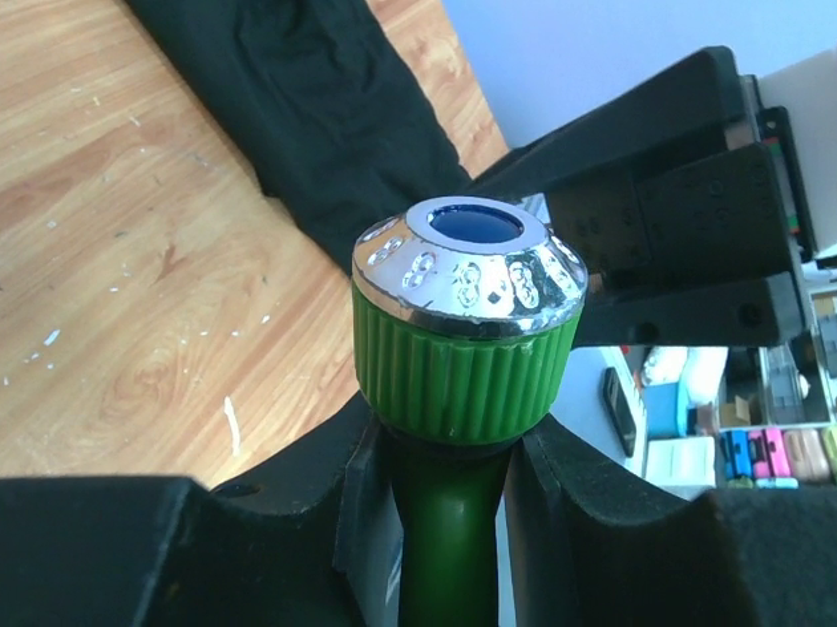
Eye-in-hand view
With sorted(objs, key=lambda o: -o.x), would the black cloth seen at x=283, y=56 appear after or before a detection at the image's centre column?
After.
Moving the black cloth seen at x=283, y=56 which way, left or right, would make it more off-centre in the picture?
Left.
